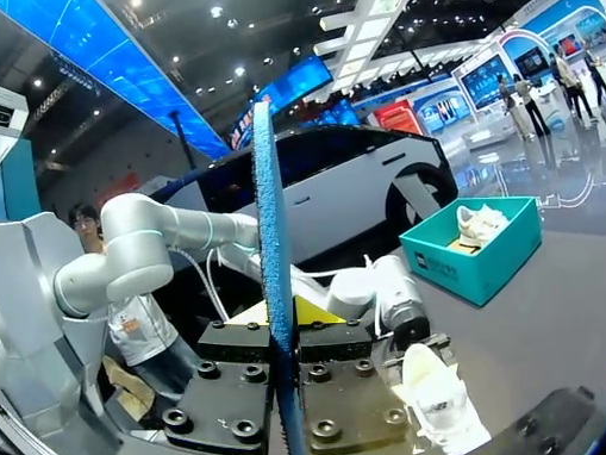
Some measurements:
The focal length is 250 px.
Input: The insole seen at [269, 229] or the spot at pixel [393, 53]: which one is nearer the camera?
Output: The insole seen at [269, 229]
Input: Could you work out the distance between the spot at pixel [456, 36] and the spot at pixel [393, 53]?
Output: 2.69 meters
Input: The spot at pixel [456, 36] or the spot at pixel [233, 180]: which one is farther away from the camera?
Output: The spot at pixel [456, 36]
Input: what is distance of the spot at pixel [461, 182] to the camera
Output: 4.93 meters
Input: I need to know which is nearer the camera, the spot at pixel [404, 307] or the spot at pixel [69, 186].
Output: The spot at pixel [404, 307]
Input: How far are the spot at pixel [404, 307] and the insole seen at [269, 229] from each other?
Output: 0.47 meters
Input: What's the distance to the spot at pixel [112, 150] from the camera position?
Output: 5.00 meters
